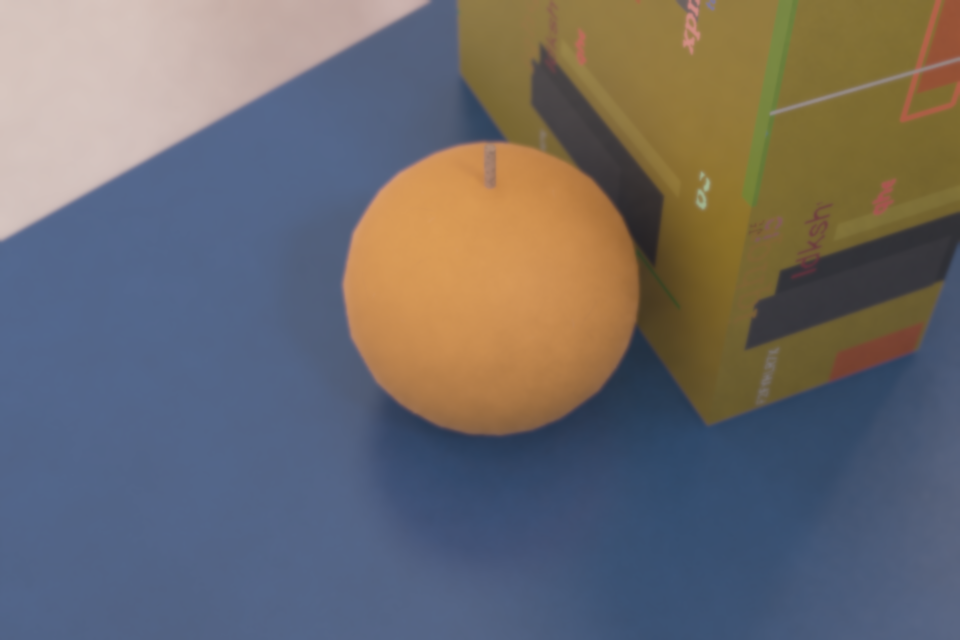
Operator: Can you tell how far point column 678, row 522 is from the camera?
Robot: ~0.272 meters
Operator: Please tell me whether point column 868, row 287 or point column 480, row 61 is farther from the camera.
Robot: point column 480, row 61
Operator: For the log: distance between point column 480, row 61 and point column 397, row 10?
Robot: ~0.243 meters
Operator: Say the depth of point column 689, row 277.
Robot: ~0.274 meters
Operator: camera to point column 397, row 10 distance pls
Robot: ~0.594 meters
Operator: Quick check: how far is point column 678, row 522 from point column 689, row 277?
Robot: ~0.056 meters
